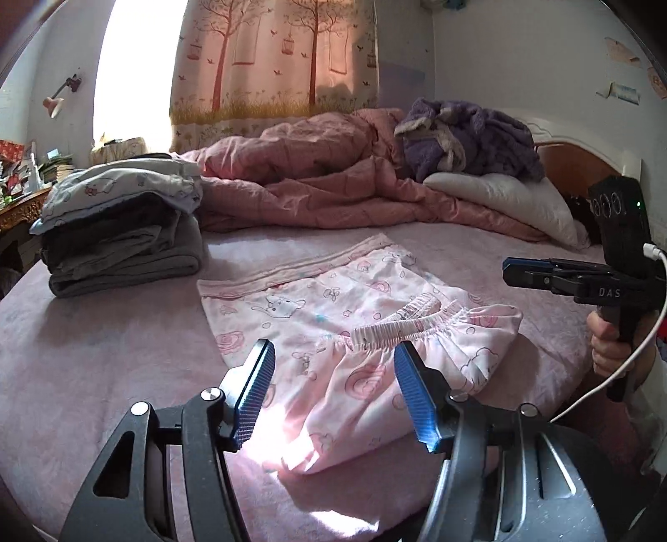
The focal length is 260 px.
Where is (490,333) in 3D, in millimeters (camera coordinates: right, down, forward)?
(125, 43, 171)

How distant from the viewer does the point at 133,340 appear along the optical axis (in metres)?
0.20

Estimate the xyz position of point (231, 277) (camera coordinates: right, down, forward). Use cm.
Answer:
(-14.0, -0.1, 33.8)

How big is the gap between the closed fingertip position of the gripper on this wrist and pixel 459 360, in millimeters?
96

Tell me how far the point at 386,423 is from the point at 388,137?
0.83 meters

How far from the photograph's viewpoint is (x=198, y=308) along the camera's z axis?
0.881 ft

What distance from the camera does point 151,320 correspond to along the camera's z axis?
23.5 cm

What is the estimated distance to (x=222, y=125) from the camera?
1087 millimetres

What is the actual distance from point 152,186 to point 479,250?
0.58 meters

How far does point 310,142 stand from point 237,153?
17.4 cm

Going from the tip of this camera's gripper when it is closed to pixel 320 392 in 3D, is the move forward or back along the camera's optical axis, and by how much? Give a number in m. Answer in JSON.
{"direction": "forward", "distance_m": 0.022}

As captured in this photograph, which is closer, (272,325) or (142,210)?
(272,325)

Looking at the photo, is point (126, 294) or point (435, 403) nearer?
point (435, 403)

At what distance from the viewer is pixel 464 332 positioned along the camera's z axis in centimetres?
17.9

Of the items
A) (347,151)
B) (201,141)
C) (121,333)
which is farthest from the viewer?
(201,141)

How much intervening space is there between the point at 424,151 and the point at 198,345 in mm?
712

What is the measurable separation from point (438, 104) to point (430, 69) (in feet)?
4.26

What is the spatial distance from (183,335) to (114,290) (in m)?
0.19

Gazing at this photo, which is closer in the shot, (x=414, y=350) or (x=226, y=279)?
(x=414, y=350)

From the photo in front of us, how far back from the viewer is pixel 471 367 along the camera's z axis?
15.1cm

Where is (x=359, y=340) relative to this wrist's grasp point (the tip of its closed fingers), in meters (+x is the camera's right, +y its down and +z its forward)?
(0.019, 0.008, 0.044)

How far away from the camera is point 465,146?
1.906ft

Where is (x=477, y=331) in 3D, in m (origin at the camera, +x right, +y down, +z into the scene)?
(0.114, 0.042, 0.176)

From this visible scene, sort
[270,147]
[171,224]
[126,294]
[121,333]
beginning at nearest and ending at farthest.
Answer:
[121,333], [126,294], [171,224], [270,147]

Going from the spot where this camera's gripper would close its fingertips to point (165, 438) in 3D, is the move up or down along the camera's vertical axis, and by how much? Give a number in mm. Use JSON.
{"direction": "down", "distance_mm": 18}

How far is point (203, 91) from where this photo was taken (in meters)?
0.97

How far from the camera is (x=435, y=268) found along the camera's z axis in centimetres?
37.5
